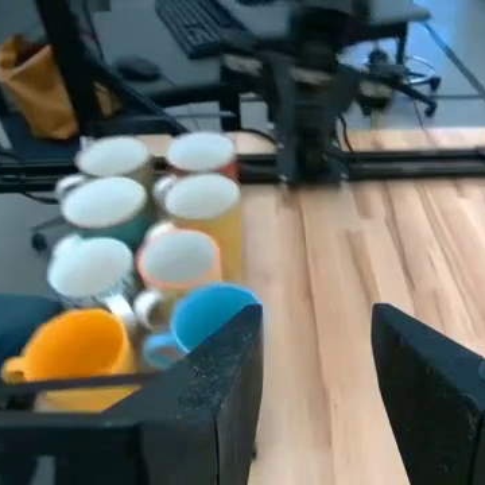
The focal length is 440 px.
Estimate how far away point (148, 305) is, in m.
0.430
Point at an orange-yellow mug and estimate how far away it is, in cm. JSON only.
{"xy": [78, 345], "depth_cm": 41.2}
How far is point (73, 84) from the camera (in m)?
0.655
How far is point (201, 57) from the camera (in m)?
1.053
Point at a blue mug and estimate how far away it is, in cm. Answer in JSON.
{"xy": [210, 305], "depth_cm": 43.7}
